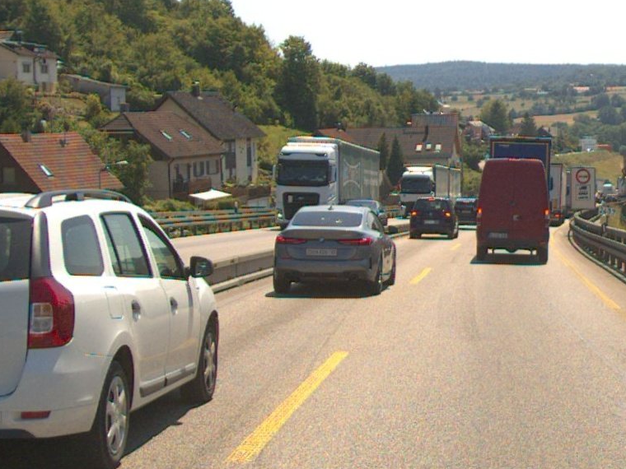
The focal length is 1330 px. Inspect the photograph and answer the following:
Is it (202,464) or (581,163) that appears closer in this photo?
(202,464)

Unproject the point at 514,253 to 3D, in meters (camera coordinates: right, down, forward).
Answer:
(5.45, 0.49, 35.75)

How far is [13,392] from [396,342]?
8.62 meters

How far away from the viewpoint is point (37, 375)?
654 cm

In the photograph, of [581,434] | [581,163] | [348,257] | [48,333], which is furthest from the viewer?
[581,163]

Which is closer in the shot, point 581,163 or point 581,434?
point 581,434

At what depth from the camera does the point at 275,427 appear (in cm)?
926

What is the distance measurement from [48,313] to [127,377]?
1.27m

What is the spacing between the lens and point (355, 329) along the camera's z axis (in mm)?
16277

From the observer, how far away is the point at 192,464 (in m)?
8.02

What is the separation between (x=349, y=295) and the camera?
2224 centimetres

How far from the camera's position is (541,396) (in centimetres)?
1069

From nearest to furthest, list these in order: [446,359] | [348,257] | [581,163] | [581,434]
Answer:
1. [581,434]
2. [446,359]
3. [348,257]
4. [581,163]

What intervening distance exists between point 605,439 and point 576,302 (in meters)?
13.1

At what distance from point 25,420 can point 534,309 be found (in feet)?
45.7

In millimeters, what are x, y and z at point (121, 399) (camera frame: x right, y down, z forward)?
(-1072, 891, 7768)

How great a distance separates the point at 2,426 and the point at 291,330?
9.76 m

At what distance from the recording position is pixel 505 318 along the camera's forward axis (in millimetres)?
18071

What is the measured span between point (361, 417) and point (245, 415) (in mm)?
825

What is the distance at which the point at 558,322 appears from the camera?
57.2 feet

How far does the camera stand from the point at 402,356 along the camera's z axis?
13.4m

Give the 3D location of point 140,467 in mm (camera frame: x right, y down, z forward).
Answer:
(-974, 1271, 7855)
